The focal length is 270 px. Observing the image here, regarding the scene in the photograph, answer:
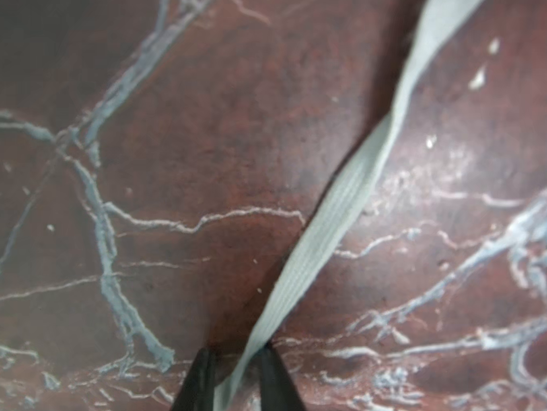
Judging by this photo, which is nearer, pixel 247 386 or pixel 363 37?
pixel 363 37

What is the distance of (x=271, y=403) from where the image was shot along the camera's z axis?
7.1cm

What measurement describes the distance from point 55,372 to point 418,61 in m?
0.155

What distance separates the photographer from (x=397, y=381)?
10.2cm

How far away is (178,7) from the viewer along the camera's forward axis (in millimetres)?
62

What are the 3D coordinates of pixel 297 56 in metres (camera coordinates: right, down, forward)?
(0.005, -0.034, 0.067)

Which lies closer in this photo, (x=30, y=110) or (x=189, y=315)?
(x=30, y=110)

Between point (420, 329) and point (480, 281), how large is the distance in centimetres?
2.2

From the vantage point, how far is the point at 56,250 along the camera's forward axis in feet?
0.261

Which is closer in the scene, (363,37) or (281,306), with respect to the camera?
(363,37)

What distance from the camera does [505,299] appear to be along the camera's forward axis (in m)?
0.092

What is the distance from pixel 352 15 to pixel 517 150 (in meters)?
0.052

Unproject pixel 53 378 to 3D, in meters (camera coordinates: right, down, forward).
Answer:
(-0.089, 0.065, 0.097)

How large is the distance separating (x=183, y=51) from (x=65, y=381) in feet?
0.407

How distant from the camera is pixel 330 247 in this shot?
0.274 ft

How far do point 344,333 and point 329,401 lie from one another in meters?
0.030

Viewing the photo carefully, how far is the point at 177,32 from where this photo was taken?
0.063m

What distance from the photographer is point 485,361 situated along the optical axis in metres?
0.100

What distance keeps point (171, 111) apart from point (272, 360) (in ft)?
0.249

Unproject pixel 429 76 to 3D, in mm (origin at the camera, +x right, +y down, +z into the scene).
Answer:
(37, -29, 71)

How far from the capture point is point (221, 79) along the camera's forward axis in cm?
6.7
